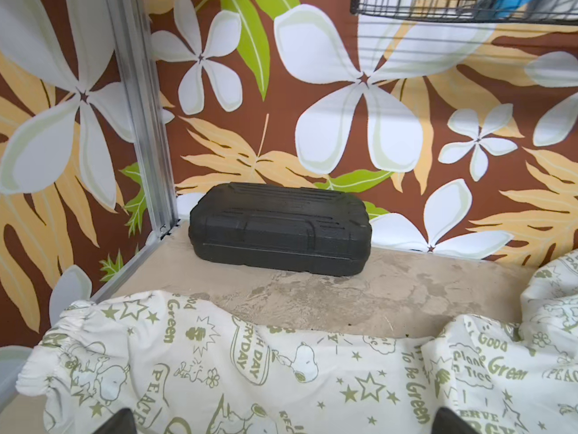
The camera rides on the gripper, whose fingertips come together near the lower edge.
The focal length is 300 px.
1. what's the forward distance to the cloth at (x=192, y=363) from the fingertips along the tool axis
around 0.122 m
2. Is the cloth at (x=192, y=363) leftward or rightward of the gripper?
left
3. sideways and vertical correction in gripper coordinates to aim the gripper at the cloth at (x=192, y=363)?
0.076 m to the left, then 0.098 m down
